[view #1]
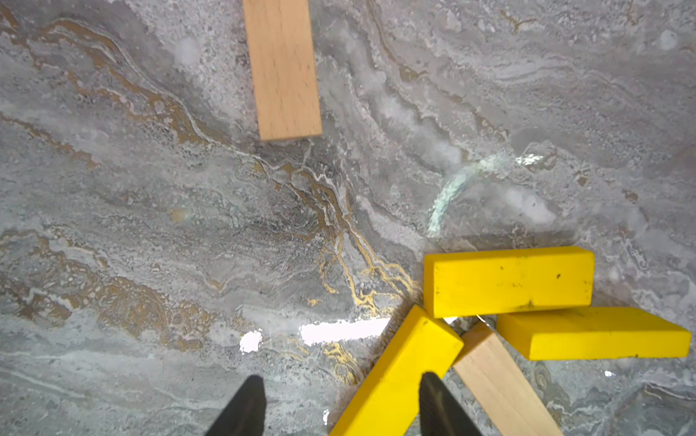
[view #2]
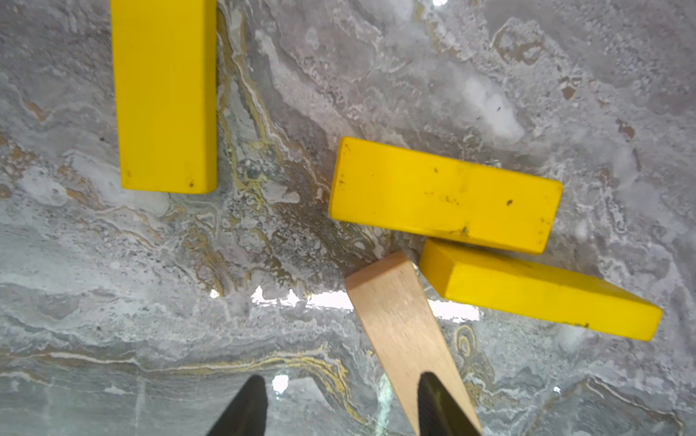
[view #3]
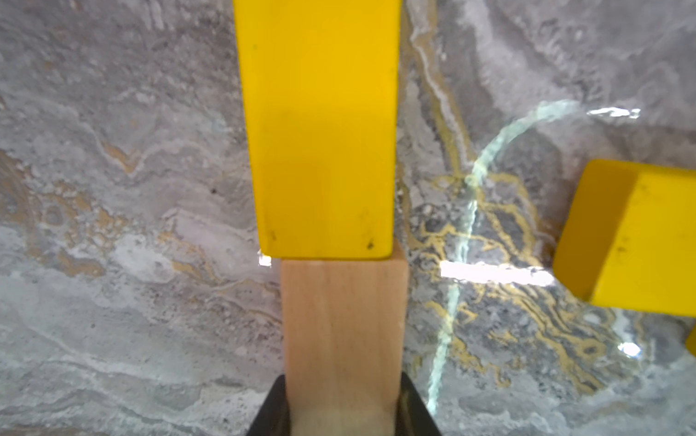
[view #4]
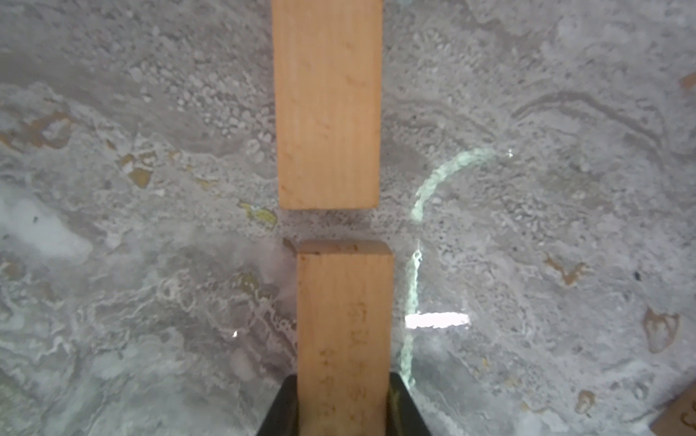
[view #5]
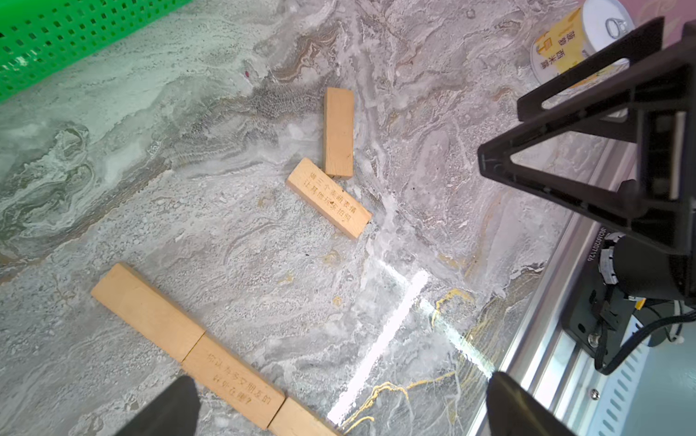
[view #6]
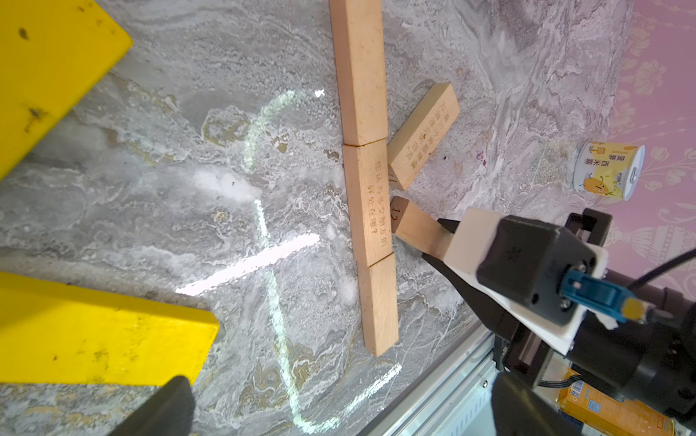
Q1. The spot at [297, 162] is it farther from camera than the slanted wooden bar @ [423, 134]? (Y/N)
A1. N

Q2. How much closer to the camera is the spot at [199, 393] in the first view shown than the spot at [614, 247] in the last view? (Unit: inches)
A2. 18.0 inches

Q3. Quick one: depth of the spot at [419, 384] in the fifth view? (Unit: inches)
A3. about 10.9 inches

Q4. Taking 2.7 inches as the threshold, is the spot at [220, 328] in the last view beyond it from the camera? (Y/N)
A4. Y

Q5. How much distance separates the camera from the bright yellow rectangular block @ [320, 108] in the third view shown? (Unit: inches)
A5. about 2.3 inches

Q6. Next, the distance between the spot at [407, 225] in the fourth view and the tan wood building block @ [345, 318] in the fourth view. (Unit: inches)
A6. about 1.2 inches

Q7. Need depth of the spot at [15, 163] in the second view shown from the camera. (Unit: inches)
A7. about 4.6 inches

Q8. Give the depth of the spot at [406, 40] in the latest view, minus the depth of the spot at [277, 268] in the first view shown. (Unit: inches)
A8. 1.2 inches

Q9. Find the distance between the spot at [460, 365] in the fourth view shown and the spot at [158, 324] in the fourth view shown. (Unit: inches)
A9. about 3.8 inches

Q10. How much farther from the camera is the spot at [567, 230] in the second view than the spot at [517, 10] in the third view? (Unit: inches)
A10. 3.2 inches

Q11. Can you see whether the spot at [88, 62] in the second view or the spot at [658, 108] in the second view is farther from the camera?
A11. the spot at [658, 108] in the second view

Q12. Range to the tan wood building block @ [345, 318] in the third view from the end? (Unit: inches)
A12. about 3.1 inches

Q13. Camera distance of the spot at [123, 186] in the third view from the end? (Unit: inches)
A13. about 3.3 inches

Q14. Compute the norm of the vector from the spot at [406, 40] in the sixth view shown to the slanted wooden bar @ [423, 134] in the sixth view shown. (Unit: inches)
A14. about 2.2 inches

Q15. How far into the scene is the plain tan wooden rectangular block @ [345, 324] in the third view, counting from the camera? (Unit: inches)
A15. about 2.9 inches

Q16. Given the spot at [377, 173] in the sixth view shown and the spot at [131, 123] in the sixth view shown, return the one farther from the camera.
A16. the spot at [377, 173] in the sixth view shown

